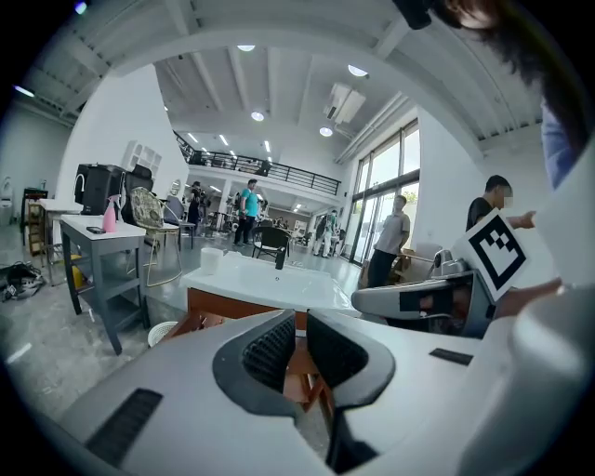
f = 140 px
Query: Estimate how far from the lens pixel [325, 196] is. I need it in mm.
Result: The camera is separated from pixel [325, 196] by 6153 mm.
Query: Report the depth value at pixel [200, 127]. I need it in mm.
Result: The range from the camera to pixel [200, 127] is 4756 mm.
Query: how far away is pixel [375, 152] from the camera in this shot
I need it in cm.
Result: The z-distance from the camera to pixel [375, 152] is 435 cm.
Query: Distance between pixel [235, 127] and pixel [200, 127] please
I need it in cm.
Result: The distance from pixel [235, 127] to pixel [200, 127] is 182 cm.
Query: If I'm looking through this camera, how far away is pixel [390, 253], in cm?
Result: Pixel [390, 253] sits 176 cm from the camera.
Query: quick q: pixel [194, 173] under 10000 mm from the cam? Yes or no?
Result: Yes
